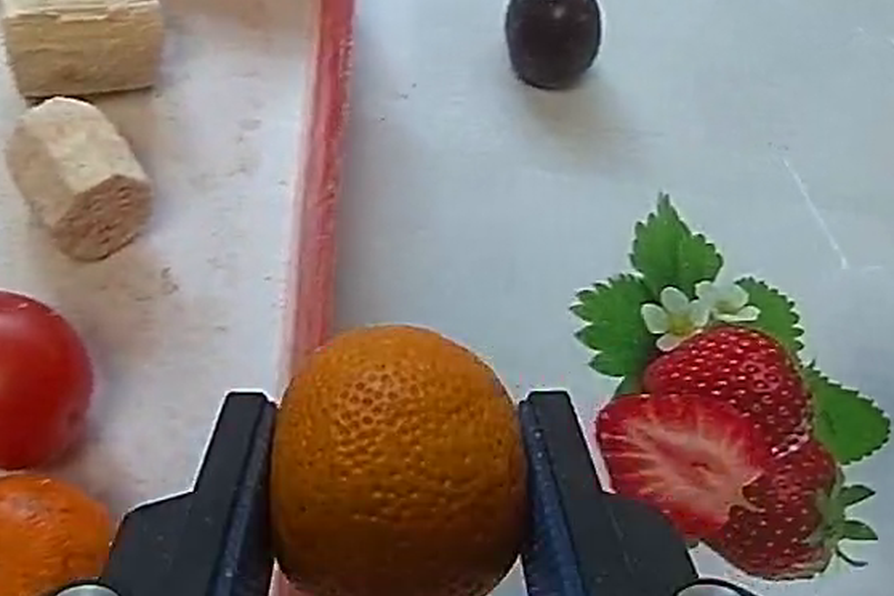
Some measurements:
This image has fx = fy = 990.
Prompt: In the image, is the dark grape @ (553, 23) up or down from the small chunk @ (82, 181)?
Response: Up.

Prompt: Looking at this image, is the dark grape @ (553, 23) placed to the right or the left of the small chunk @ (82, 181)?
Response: Right.

